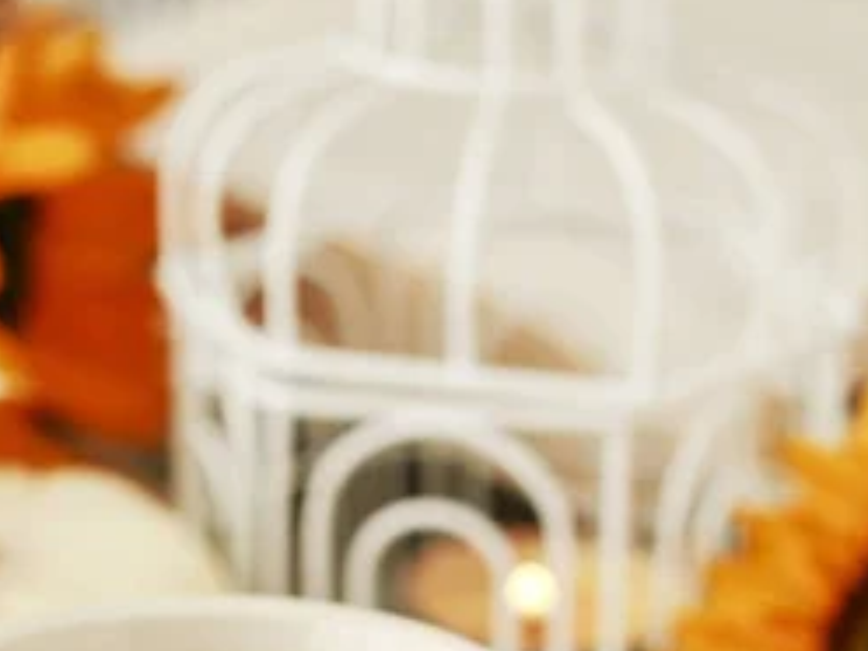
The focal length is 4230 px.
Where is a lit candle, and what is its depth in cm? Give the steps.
Pixel: (526, 593)
Edges: (404, 579), (652, 603)
Size in the image = √((652 - 404)² + (603 - 579)²) = 249 px
Real size ≈ 4.6 cm
Depth = focal length × real size / size in the image = 4230 × 4.6 / 249 = 78.1 cm
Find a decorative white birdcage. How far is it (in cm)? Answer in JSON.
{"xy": [502, 281], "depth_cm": 77.6}
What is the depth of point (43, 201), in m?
0.769
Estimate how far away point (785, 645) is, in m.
0.693
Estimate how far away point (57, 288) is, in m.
0.774
